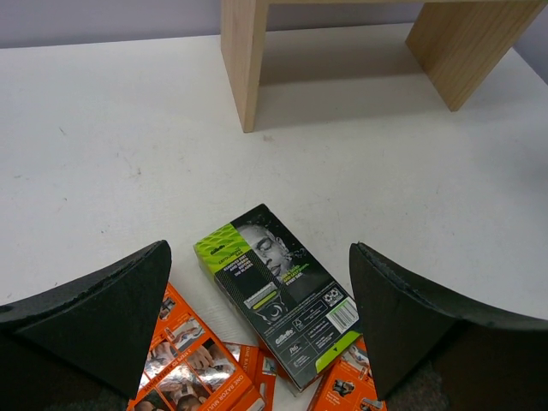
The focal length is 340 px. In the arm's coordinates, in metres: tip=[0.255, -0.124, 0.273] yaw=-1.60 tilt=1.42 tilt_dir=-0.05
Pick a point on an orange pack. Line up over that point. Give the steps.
Orange pack: pixel (191, 374)
Spot straight below the gripper: (236, 342)
Offset right in the picture ≈ -0.042 m
Offset up in the picture ≈ -0.037 m
Picture right, in the arm's axes = (cos(yaw), sin(yaw)) = (cos(-1.60), sin(-1.60)) = (-0.029, -1.000)
Picture up, in the arm's axes = (-sin(yaw), cos(yaw)) = (1.000, -0.029)
Move = offset right * picture right + offset up * picture up = -0.042 * (-0.029, -1.000) + (-0.037) * (1.000, -0.029) = (-0.036, 0.043) m
Target = tip + move = (0.255, -0.124) + (-0.036, 0.043) = (0.219, -0.081) m
Distance to move = sqrt((-0.036)^2 + 0.043^2) = 0.056 m
Lined up before moving (within 0.02 m)? 0.056 >= 0.02, so no
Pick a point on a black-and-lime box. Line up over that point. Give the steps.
Black-and-lime box: pixel (301, 312)
Spot straight below the gripper: (236, 342)
Offset right in the picture ≈ 0.058 m
Offset up in the picture ≈ 0.018 m
Picture right, in the arm's axes = (cos(yaw), sin(yaw)) = (cos(-1.60), sin(-1.60)) = (-0.029, -1.000)
Picture up, in the arm's axes = (-sin(yaw), cos(yaw)) = (1.000, -0.029)
Move = offset right * picture right + offset up * picture up = 0.058 * (-0.029, -1.000) + 0.018 * (1.000, -0.029) = (0.016, -0.059) m
Target = tip + move = (0.255, -0.124) + (0.016, -0.059) = (0.271, -0.183) m
Distance to move = sqrt(0.016^2 + (-0.059)^2) = 0.061 m
Lined up before moving (within 0.02 m)? 0.061 >= 0.02, so no
